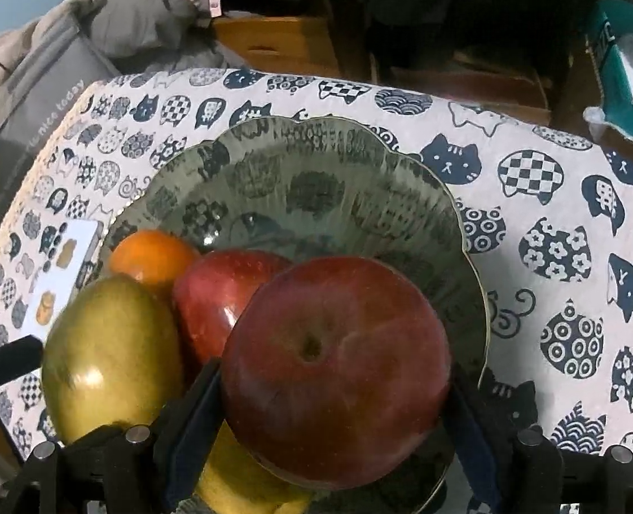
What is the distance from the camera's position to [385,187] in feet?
0.667

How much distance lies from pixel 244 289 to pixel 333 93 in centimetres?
17.2

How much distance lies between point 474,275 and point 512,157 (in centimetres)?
10.6

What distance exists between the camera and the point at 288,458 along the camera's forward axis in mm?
80

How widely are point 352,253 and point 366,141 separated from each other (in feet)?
0.223

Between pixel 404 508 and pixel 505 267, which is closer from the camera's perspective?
pixel 404 508

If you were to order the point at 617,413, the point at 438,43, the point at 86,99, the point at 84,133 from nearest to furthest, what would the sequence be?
the point at 617,413
the point at 84,133
the point at 86,99
the point at 438,43

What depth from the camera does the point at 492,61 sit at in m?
0.537

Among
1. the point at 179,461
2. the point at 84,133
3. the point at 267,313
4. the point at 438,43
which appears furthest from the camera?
the point at 438,43

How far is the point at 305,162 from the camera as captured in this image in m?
0.233

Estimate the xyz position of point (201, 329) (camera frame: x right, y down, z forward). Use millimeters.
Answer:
(-48, 30, 137)

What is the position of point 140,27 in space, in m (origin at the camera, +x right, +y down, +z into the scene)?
(-0.350, -0.458, 0.514)

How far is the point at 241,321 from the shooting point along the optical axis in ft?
0.326

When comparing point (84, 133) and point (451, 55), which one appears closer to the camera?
point (84, 133)

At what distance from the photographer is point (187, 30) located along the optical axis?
0.621 meters

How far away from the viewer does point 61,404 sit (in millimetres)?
95

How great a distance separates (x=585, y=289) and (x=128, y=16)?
0.790 m

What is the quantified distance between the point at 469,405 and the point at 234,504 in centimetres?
9.8

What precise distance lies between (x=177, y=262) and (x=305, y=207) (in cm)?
8.9

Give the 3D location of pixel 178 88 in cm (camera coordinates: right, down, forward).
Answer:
(-14.0, -17.2, 30.4)

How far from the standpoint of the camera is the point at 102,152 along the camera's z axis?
1.052 ft

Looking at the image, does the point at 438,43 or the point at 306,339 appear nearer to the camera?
the point at 306,339

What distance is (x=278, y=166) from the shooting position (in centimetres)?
24.0
